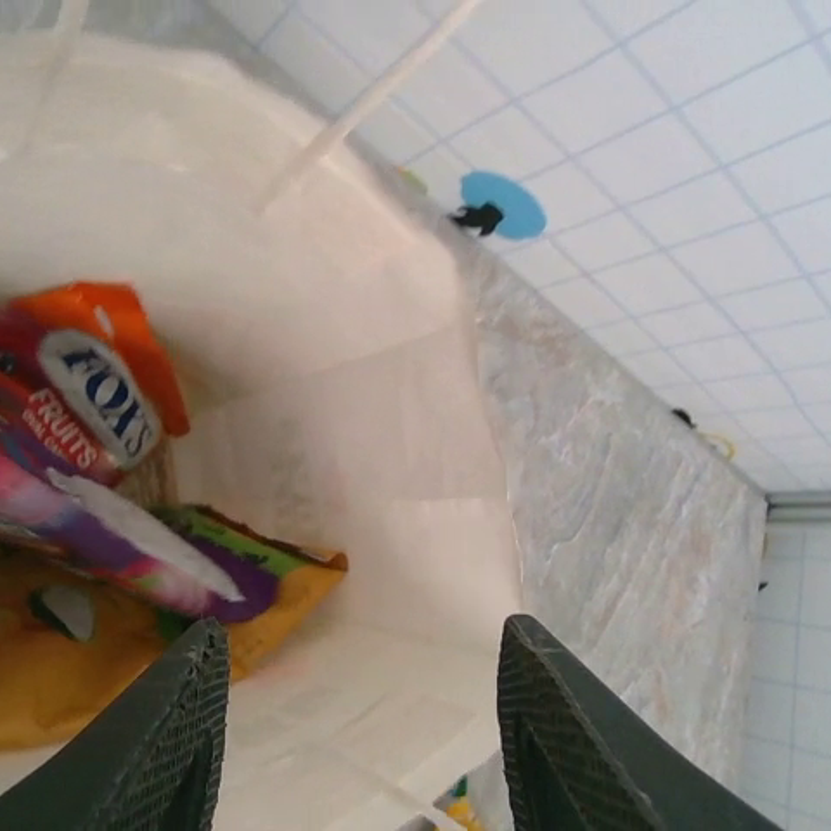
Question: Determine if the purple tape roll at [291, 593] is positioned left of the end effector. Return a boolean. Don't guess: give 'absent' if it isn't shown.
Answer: absent

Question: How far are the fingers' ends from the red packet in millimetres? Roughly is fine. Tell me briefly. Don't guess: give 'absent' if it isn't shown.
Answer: Right now, the red packet is 239 millimetres from the gripper tips.

